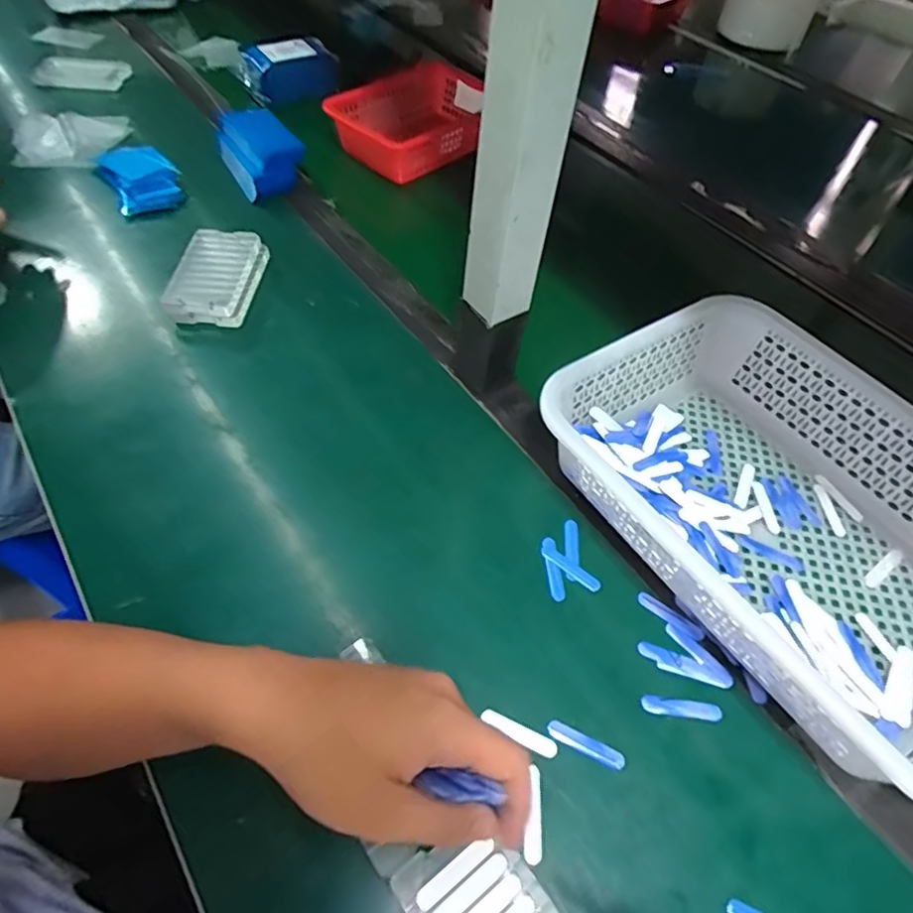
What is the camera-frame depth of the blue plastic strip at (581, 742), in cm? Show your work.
Opposite edges: (546, 726), (625, 765)
True size across the view ≈ 5.7 cm
Size in the image = √((625 − 546)² + (765 − 726)²) = 88 px
Focal length ≈ 580 px
Distance = focal length × true size ÷ size in the image = 580 × 5.7 ÷ 88 = 37.6 cm
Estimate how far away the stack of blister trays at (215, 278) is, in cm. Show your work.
Opposite edges: (234, 231), (194, 325)
True size across the view ≈ 10.5 cm
Size in the image = √((234 − 194)² + (325 − 231)²) = 102 px
Distance = focal length × true size ÷ size in the image = 580 × 10.5 ÷ 102 = 59.7 cm
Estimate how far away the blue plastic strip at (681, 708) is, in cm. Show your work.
Opposite edges: (640, 703), (722, 714)
True size across the view ≈ 5.6 cm
Size in the image = √((722 − 640)² + (714 − 703)²) = 83 px
Distance = focal length × true size ÷ size in the image = 580 × 5.6 ÷ 83 = 39.1 cm
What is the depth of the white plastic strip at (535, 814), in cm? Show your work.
Opposite edges: (532, 764), (532, 866)
True size across the view ≈ 6.1 cm
Size in the image = 866 − 764 = 102 px
Distance = focal length × true size ÷ size in the image = 580 × 6.1 ÷ 102 = 34.7 cm
